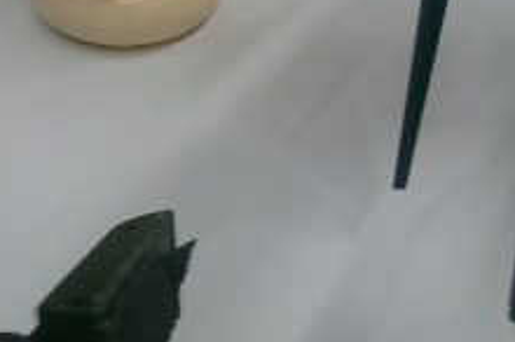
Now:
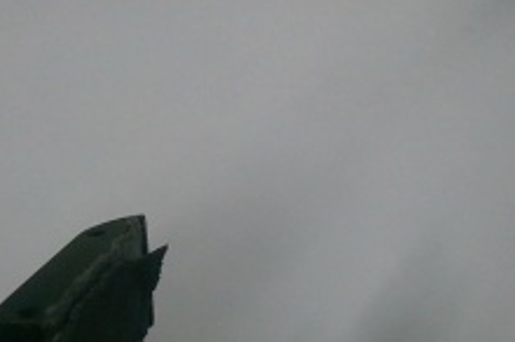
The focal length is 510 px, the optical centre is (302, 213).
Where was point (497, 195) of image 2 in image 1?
out of view
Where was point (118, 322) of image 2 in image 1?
on the gripper
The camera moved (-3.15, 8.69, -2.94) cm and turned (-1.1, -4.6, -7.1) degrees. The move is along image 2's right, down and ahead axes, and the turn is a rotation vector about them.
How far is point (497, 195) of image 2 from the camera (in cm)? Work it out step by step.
Match in image 1: out of view, so can't triangulate
Depth by eye ≈ 19.4 cm
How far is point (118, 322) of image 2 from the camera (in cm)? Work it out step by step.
Match in image 1: it moves with the camera, so can't triangulate
Depth by eye ≈ 8.0 cm
